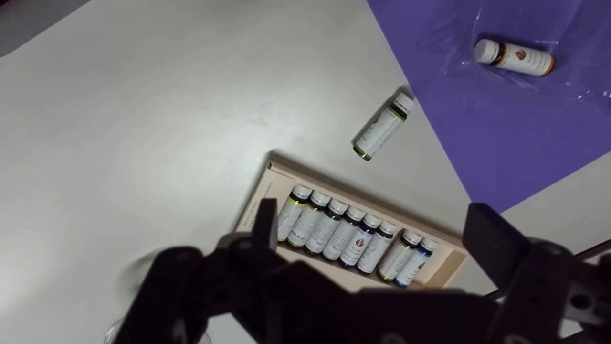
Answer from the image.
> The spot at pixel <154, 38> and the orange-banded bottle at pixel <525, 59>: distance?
36 cm
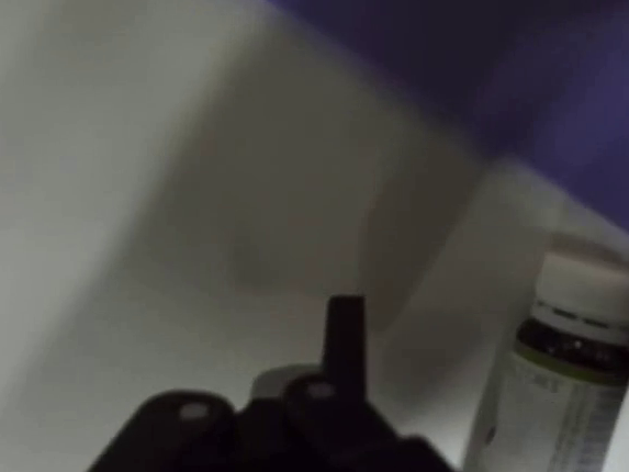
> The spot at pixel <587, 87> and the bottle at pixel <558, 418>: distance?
7 cm
